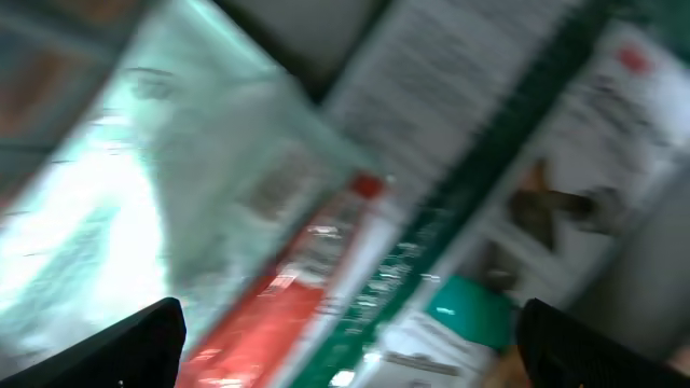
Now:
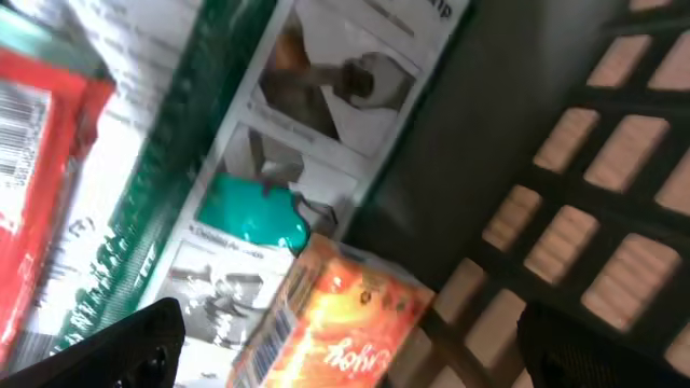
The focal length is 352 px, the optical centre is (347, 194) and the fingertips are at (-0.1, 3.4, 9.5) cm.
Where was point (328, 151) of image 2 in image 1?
[545, 265]
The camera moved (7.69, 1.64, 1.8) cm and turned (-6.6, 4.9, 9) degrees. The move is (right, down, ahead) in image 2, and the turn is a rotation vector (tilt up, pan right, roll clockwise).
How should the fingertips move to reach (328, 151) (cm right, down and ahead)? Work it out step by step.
In image 1: (545, 265)
Lens distortion: small
With the camera's turn undone = (545, 265) rotated by (6.6, -4.9, -9) degrees = (510, 194)
Parallax in x = 510 - 328 = 182 px
Pixels from centre = 510 - 347 = 163 px
Depth = (focal length × move right - pixels from centre × move ahead) / parallax = (352 × 7.69 - 163 × 1.8) / 182 = (2706.88 - 293.4) / 182 = 2413.48 / 182 = 13.3 cm
Right of the camera = (x - centre x) × depth / focal length = (328 - 347) × 13.3 / 352 = -0.7 cm
Down from the camera = (y - centre y) × depth / focal length = (151 - 194) × 13.3 / 352 = -1.6 cm
Offset = (right, down, depth) - fingertips = (-0.7, -1.6, 13.3) - (-0.1, 3.4, 9.5) = (-0.6, -5.0, 3.8) cm
Would closing now pinch that exact spot? no
